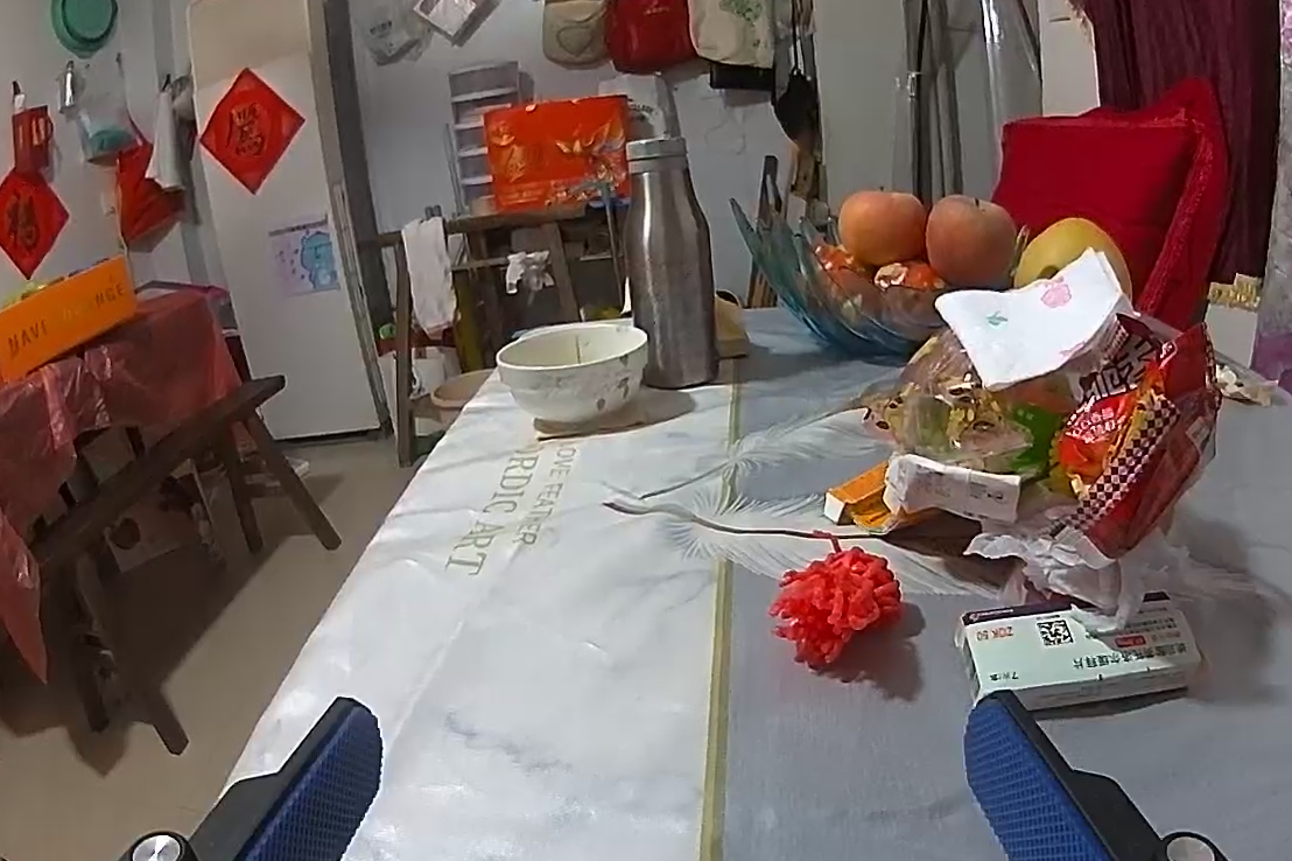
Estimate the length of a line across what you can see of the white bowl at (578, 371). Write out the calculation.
Real size ≈ 10.0 cm
Edges: (504, 383), (644, 365)
Size in the image = √((644 - 504)² + (383 - 365)²) = 141 px
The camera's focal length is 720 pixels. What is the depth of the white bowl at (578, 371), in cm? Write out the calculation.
Distance from the camera = focal length · real size / size in the image = 720 · 10.0 / 141 = 51.1 cm
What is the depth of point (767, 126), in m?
2.196
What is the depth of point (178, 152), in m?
1.915
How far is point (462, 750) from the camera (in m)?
0.254
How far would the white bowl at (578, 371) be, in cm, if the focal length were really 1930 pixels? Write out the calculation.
Distance from the camera = focal length · real size / size in the image = 1930 · 10.0 / 141 = 136.9 cm
